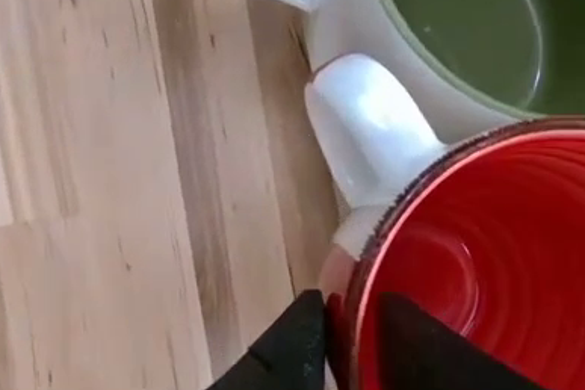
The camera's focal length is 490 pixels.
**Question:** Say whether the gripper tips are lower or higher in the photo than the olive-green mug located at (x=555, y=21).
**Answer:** lower

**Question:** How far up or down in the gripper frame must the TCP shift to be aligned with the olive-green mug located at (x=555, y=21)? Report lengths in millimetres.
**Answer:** up: 64 millimetres

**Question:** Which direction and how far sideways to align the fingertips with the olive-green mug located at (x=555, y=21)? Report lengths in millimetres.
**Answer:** right: 81 millimetres

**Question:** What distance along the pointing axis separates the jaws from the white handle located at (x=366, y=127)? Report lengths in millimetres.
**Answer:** 11 millimetres

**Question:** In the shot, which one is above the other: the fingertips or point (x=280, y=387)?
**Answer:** the fingertips

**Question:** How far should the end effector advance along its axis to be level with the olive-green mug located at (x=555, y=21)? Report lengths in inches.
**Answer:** 3.9 inches

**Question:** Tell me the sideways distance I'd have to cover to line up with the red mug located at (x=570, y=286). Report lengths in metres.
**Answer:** right: 0.059 metres

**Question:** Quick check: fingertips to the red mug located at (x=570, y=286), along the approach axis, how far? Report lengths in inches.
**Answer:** 0.8 inches

